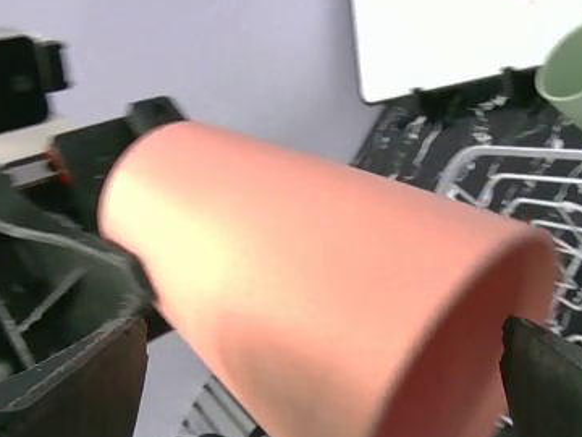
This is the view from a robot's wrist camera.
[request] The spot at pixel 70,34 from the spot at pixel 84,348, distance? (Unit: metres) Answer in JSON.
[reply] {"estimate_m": 0.723}
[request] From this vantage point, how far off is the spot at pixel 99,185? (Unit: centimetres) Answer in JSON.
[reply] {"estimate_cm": 28.5}
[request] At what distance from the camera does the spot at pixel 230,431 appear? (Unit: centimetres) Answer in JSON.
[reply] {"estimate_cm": 79.2}
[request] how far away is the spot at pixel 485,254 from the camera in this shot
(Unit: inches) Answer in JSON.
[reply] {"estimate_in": 5.0}
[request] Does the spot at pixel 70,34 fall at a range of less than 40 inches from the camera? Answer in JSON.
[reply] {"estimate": true}
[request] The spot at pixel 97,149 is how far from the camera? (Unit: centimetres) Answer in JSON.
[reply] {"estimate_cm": 29.4}
